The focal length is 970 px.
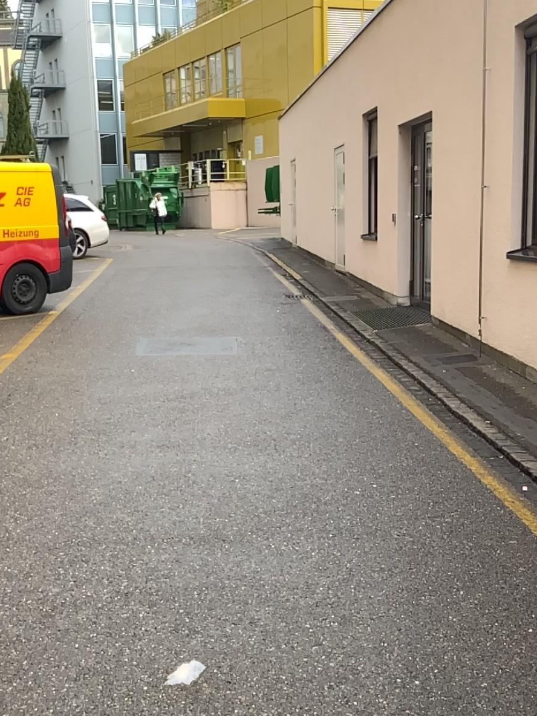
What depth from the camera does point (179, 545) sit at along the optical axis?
4.16m

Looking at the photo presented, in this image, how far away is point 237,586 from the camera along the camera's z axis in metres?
3.79

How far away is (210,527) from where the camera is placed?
438 cm

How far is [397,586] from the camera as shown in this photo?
3.84m

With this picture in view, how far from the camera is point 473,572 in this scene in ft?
13.1

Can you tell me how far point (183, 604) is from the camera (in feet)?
11.8

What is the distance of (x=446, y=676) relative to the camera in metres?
3.14

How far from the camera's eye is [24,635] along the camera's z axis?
333cm

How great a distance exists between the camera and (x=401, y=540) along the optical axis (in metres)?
4.31
